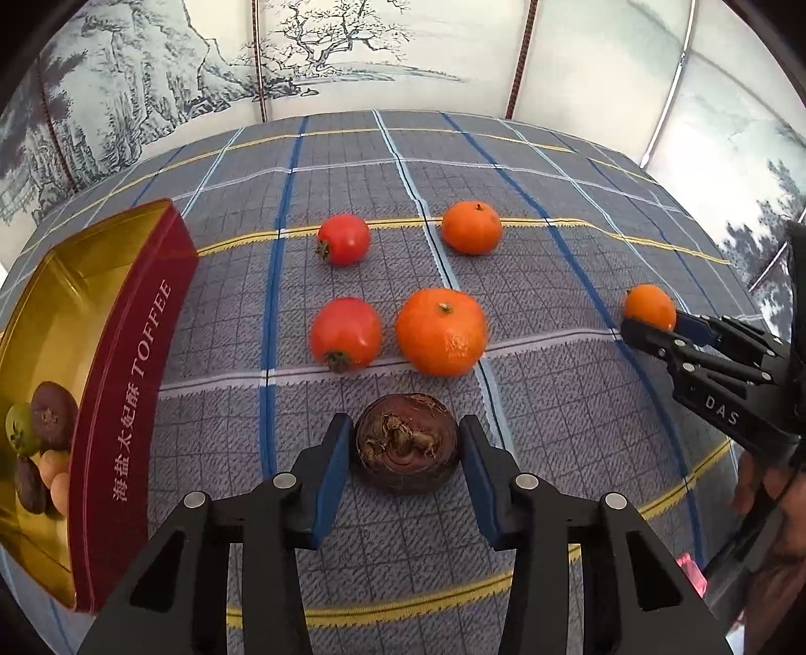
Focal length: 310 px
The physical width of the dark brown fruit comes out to 3.7cm.
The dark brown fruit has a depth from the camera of 10.0cm.
